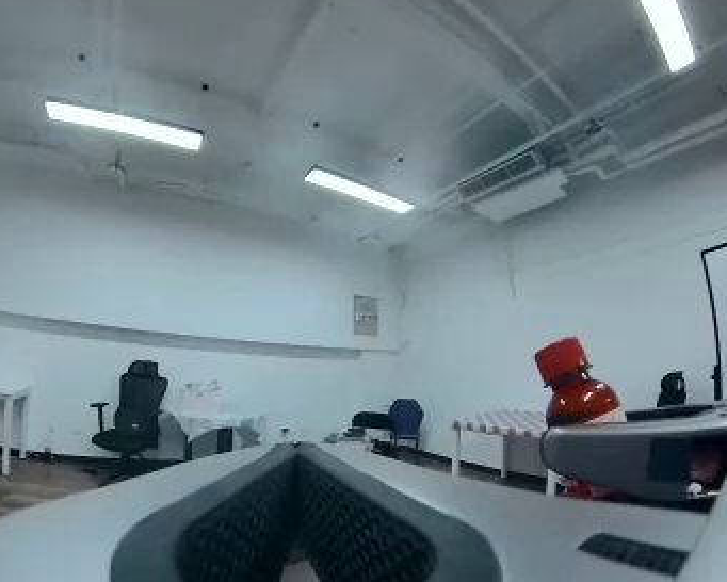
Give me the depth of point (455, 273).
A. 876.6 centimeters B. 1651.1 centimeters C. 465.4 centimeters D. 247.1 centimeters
C
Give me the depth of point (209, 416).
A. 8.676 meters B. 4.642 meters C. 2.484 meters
C
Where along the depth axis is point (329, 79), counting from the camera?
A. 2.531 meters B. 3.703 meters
A
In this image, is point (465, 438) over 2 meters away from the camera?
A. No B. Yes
B
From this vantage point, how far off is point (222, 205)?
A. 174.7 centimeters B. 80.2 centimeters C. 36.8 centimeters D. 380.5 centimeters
D
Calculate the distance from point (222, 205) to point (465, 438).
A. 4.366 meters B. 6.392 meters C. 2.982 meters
A
